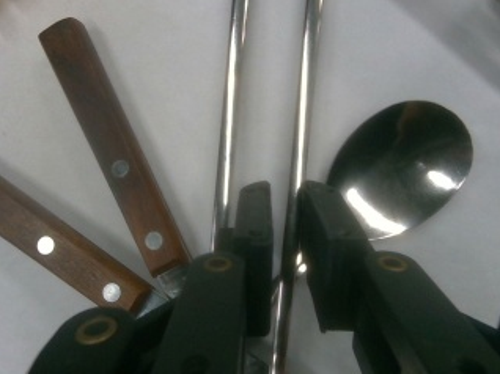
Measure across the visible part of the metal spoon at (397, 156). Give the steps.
True size: about 3.5 cm
Edges: (370, 120), (437, 209)
Size in pixels = sqrt((437 - 370)^2 + (209 - 120)^2) = 111 px
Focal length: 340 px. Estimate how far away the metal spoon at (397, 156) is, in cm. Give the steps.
Depth = focal length * true size / size in pixels = 340 * 3.5 / 111 = 10.7 cm
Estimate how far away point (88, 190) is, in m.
0.12
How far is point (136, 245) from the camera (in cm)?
12.0
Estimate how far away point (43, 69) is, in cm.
13.2
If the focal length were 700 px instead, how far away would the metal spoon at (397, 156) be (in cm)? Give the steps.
Depth = focal length * true size / size in pixels = 700 * 3.5 / 111 = 22.1 cm
